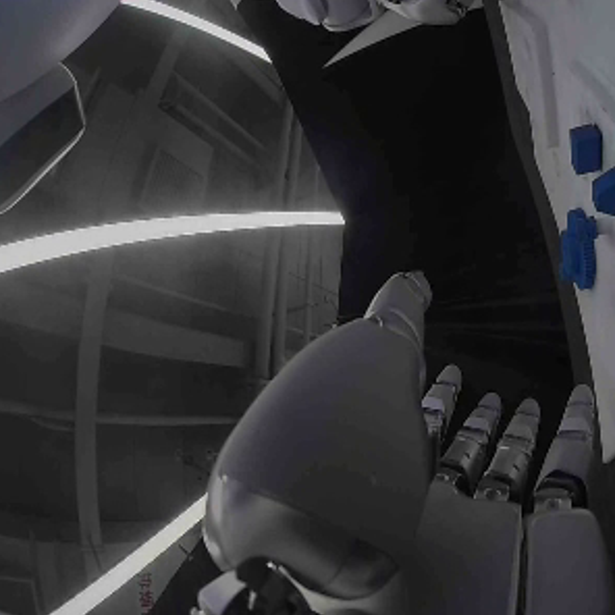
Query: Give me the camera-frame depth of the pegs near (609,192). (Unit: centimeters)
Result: 6.9 centimeters
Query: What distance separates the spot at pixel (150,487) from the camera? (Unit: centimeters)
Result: 223.4 centimeters
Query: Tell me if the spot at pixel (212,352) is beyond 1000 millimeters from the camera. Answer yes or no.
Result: yes
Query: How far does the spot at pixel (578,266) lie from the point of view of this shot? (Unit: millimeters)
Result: 139 millimeters
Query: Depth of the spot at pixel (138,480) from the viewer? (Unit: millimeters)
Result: 2176 millimeters
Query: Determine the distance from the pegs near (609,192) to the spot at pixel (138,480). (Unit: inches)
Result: 116.7 inches
